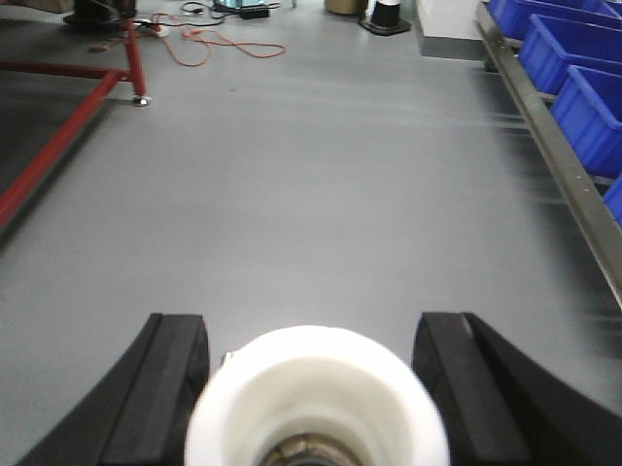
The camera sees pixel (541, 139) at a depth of 1.6 meters.
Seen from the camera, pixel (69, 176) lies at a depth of 1.8 meters.
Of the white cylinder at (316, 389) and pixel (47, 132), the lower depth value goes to the white cylinder at (316, 389).
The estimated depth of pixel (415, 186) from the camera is 1.8 meters.
